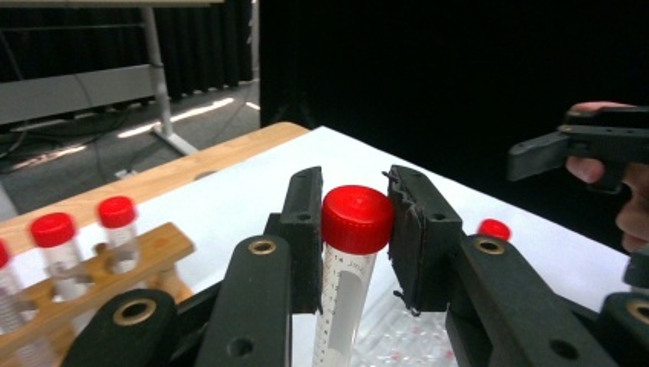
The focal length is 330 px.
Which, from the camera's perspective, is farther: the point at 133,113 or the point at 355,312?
the point at 133,113

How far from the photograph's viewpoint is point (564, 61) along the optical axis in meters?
0.77

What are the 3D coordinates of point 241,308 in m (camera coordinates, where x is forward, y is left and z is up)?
(0.054, 0.013, -0.020)

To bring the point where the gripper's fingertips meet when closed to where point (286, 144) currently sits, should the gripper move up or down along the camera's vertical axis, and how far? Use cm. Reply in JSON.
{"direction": "up", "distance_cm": 7.6}

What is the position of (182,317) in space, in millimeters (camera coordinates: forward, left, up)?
(64, 27, -26)

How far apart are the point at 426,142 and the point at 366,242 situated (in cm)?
110.3

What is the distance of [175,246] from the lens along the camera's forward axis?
0.24 meters

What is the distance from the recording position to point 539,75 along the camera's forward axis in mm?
810

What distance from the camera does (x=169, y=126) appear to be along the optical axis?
173.1 centimetres

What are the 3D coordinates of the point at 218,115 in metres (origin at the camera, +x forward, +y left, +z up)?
(2.124, 0.680, 0.439)

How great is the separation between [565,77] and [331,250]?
92.2 centimetres

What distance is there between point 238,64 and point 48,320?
8.349 feet

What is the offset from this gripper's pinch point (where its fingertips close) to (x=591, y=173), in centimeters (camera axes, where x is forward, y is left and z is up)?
(10.7, -16.9, 1.4)

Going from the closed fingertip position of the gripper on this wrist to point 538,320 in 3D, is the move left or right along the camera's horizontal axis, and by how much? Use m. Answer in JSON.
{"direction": "right", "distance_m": 0.024}

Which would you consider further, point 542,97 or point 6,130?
point 6,130

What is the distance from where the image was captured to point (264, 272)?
6.2cm

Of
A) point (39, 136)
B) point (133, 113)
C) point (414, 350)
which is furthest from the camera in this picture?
point (133, 113)

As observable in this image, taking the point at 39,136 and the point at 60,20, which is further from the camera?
the point at 39,136

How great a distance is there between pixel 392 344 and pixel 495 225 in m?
0.13

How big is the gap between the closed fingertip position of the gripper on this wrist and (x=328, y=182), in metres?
0.38

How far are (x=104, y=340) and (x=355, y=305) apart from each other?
0.07 m

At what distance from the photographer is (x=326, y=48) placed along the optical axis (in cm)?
136.5

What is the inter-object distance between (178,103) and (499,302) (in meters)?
2.44

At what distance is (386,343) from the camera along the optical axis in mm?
282

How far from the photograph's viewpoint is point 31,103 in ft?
4.31

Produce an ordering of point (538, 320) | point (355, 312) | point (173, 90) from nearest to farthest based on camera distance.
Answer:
point (538, 320), point (355, 312), point (173, 90)

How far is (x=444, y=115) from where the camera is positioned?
40.94 inches
